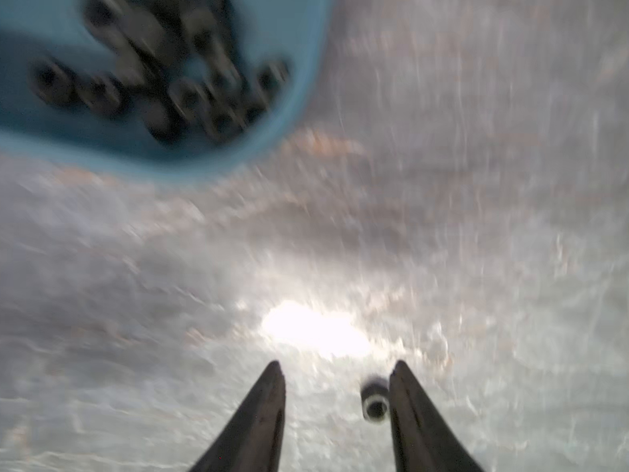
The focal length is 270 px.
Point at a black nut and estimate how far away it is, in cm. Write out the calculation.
Position in the image: (52, 78)
Opposite edges: (41, 100), (63, 65)
Apparent span = sqrt((63 - 41)^2 + (100 - 65)^2) = 41 px
True span: about 2.0 cm
Depth = focal length * true span / apparent span = 270 * 2.0 / 41 = 13.2 cm
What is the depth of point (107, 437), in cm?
17.1
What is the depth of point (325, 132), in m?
0.15
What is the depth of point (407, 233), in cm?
15.6
